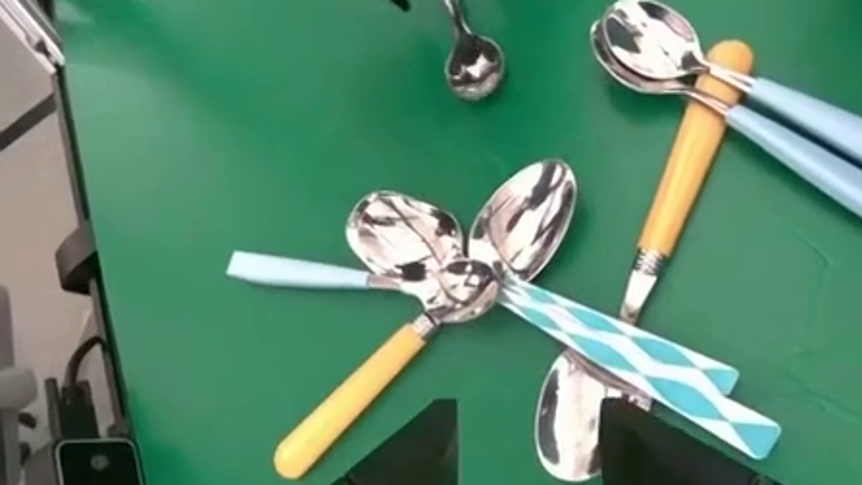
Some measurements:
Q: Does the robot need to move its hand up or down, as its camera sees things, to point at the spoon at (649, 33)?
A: Up.
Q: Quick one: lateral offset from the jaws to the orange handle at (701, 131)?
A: Right 82 mm.
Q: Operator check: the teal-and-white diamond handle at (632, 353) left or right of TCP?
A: Right.
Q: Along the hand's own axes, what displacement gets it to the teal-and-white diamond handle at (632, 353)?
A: Right 51 mm, down 40 mm, forward 122 mm.
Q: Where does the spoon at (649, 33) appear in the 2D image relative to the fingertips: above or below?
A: Above.
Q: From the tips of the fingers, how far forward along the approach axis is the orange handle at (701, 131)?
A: Approx. 164 mm.
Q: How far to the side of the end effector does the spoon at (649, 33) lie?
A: Right 64 mm.
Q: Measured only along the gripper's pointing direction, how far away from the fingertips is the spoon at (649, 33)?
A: Approx. 187 mm.
